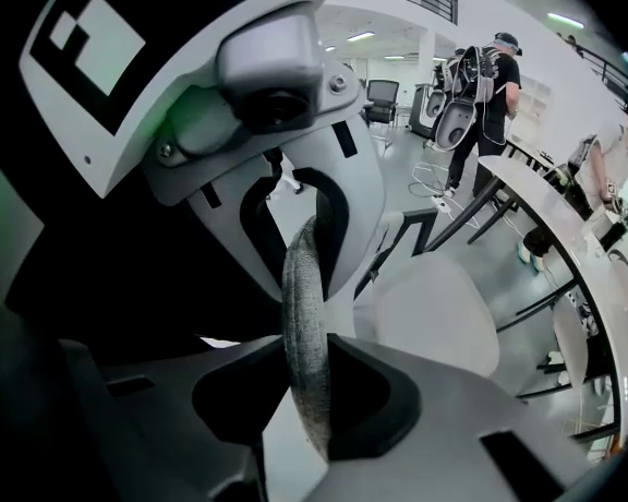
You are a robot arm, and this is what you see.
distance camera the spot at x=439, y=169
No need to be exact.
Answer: around 175 cm
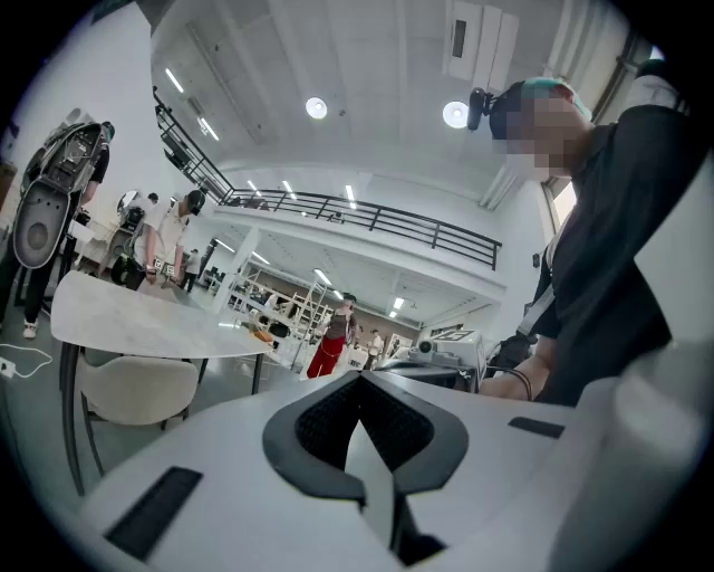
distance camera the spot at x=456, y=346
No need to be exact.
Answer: around 21 cm
